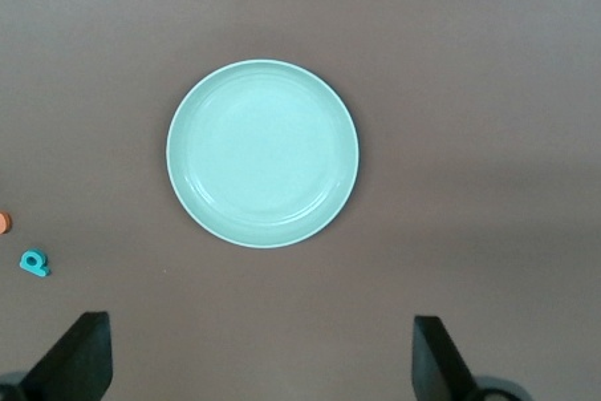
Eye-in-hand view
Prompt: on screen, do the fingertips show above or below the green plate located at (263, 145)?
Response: Below

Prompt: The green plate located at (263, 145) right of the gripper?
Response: Nope

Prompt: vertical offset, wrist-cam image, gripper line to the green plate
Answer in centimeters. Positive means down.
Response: -0.9

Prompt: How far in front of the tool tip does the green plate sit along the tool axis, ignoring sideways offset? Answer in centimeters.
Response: 39.0

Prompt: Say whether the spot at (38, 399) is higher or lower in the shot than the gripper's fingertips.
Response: Lower

